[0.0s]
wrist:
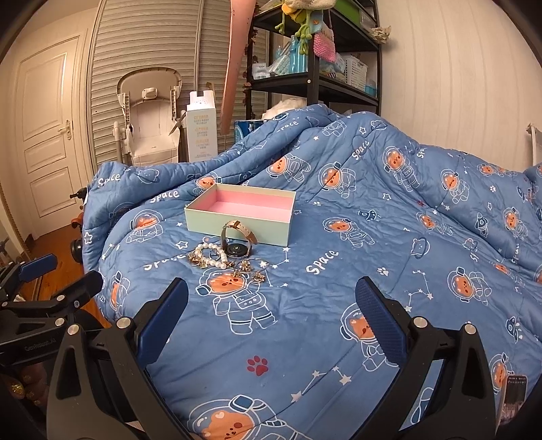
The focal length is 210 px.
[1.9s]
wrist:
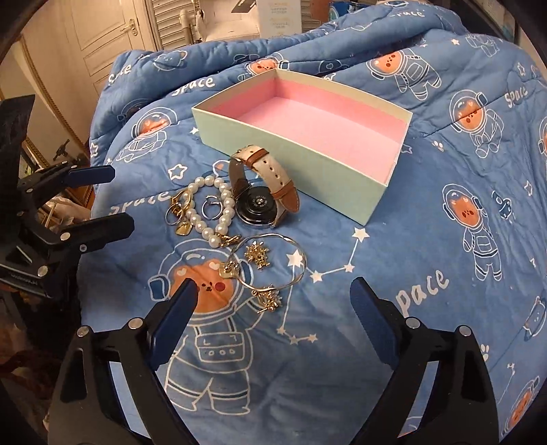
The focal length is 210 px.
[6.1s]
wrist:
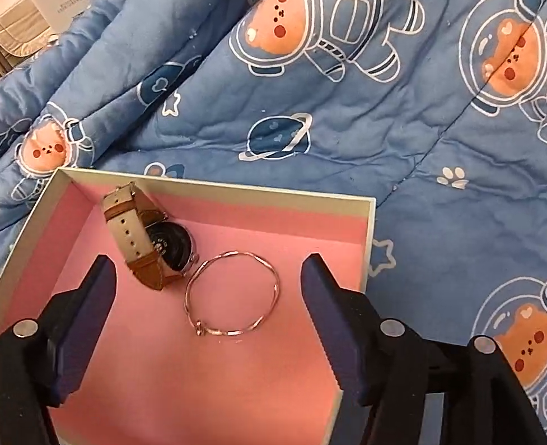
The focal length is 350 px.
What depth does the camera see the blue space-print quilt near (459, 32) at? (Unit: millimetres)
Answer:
152 mm
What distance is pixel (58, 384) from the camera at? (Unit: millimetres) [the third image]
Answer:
59 mm
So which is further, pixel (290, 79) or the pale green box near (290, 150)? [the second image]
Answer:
pixel (290, 79)
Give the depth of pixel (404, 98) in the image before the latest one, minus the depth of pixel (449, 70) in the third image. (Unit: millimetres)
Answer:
57 mm
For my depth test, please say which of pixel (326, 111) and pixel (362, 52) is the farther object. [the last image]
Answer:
pixel (326, 111)
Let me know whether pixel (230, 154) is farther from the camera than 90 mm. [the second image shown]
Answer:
yes
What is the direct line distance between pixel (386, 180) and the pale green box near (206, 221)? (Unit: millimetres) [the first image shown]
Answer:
473 mm
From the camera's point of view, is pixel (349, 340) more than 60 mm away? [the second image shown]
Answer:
yes
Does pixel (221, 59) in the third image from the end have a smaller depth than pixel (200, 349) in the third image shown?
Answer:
no
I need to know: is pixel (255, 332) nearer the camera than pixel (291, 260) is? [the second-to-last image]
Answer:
yes
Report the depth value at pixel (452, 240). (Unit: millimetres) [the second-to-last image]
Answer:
140 mm
